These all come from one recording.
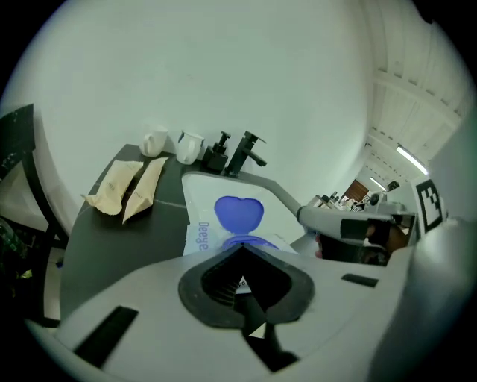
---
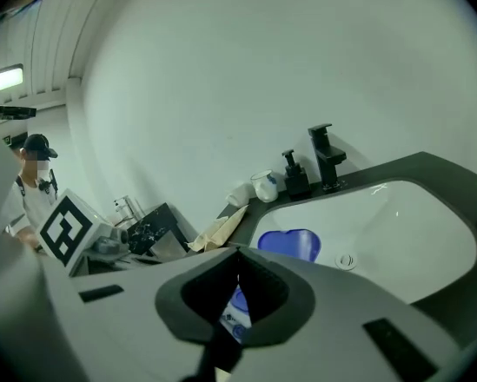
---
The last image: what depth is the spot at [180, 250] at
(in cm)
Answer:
83.0 centimeters
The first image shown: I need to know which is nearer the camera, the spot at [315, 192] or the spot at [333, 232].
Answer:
The spot at [333, 232]
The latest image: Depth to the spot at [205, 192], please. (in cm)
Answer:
56.7 centimeters
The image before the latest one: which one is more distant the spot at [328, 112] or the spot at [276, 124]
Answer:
The spot at [328, 112]
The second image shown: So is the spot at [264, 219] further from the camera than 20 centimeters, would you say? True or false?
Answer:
True
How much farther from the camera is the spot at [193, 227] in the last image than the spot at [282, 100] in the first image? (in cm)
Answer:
35.3 centimeters
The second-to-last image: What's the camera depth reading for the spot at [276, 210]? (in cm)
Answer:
41.5 centimeters
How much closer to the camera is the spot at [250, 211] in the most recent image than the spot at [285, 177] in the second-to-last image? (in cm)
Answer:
30.3 centimeters
